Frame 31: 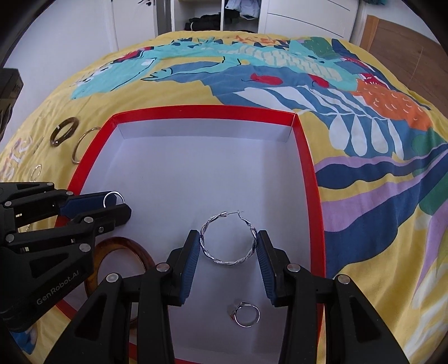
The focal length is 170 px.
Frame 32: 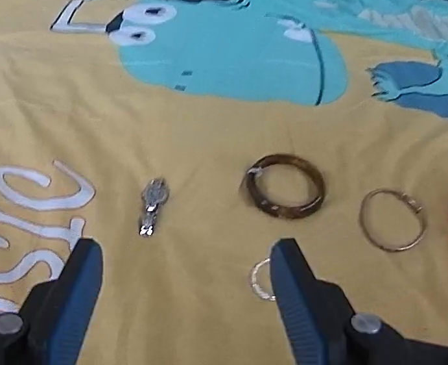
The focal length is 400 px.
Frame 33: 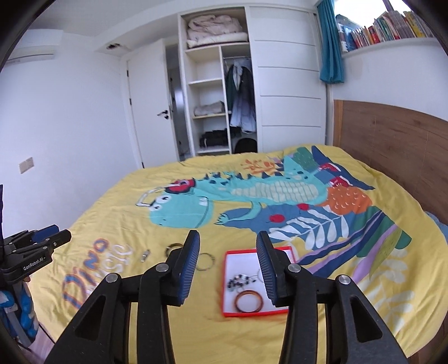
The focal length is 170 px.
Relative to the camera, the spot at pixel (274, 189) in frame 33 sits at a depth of 859 mm.
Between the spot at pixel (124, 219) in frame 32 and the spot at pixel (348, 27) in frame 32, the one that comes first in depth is the spot at pixel (124, 219) in frame 32.
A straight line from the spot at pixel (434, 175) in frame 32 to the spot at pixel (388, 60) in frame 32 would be 227 mm long.
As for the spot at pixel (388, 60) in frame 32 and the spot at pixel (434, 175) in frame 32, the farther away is the spot at pixel (388, 60) in frame 32.
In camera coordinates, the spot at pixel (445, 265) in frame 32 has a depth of 323 mm.
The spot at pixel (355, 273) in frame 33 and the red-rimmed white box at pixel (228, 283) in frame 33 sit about 381 mm from each other.
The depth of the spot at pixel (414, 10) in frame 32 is 676 mm.
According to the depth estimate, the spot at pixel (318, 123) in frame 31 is 195 mm from the camera.
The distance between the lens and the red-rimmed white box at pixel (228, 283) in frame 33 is 443 mm.
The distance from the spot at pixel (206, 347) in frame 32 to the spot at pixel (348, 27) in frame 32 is 544 mm.
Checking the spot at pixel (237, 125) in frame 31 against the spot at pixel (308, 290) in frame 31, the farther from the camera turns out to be the spot at pixel (237, 125) in frame 31.
